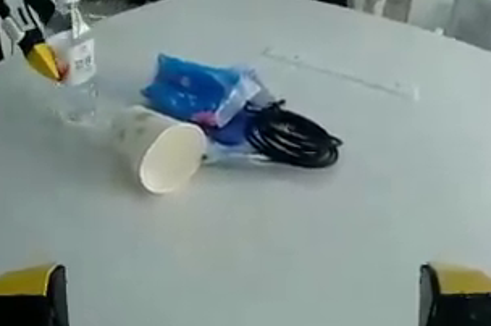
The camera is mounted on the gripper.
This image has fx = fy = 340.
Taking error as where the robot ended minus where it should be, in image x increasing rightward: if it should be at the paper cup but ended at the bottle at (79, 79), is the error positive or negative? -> negative
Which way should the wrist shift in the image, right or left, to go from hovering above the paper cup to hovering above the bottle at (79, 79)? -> left
